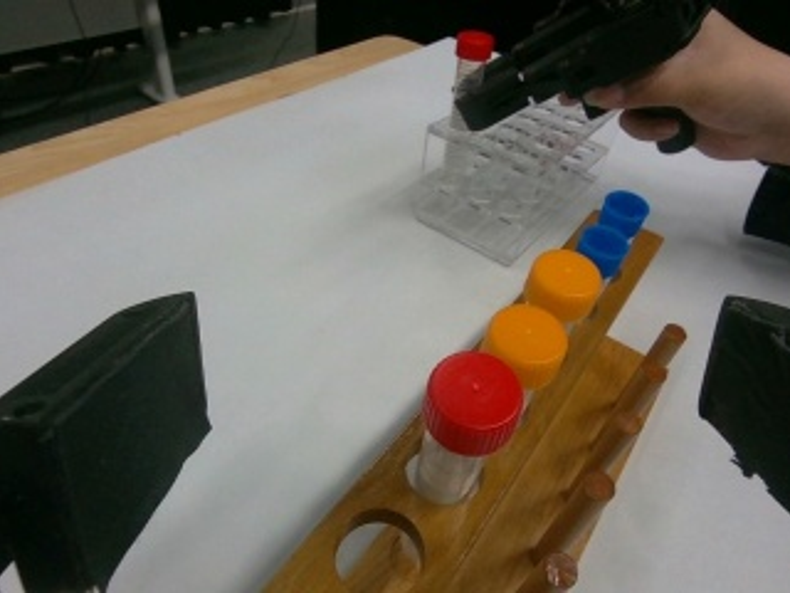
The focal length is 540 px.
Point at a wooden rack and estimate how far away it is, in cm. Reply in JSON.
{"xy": [564, 460], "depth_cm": 23.7}
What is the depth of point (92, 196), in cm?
37.4
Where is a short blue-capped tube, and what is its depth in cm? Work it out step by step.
Pixel: (603, 243)
Opposite edges: (585, 229), (620, 264)
Size in pixels = √((620 - 585)² + (264 - 229)²) = 49 px
True size ≈ 1.7 cm
Distance = focal length · true size / size in pixels = 540 · 1.7 / 49 = 18.7 cm
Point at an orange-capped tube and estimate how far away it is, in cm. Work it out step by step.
Pixel: (564, 280)
Opposite edges: (534, 265), (594, 304)
Size in pixels = √((594 - 534)² + (304 - 265)²) = 72 px
True size ≈ 2.0 cm
Distance = focal length · true size / size in pixels = 540 · 2.0 / 72 = 15.0 cm
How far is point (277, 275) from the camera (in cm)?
33.2
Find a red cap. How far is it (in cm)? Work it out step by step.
Pixel: (472, 401)
Opposite edges: (456, 450), (488, 356)
Size in pixels = √((488 - 456)² + (450 - 356)²) = 99 px
True size ≈ 2.1 cm
Distance = focal length · true size / size in pixels = 540 · 2.1 / 99 = 11.5 cm
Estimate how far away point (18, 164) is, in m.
0.43
